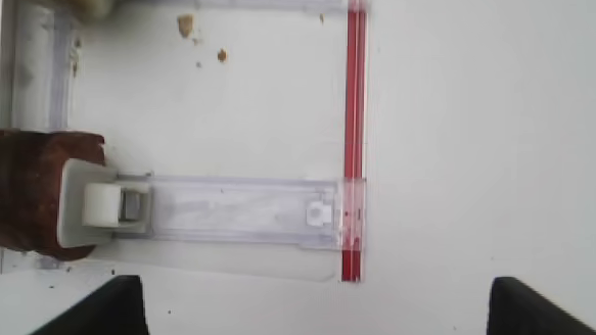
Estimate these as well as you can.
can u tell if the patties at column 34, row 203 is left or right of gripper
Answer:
Left
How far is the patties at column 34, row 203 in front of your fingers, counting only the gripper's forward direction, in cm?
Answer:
About 9.5 centimetres
